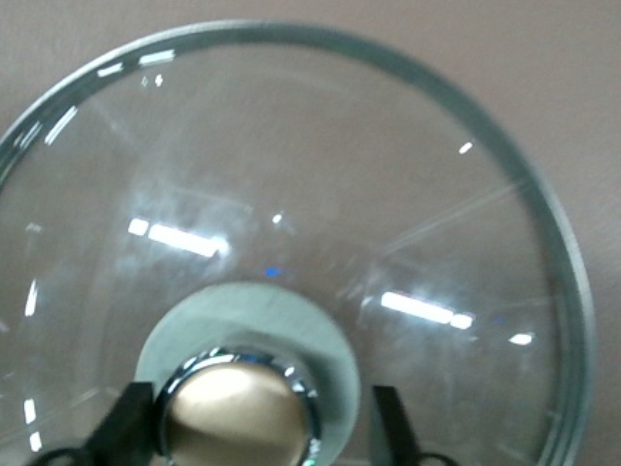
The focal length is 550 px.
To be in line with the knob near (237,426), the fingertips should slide 0.6 centimeters to the left.
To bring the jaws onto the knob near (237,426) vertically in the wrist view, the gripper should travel 1.0 centimeters up.
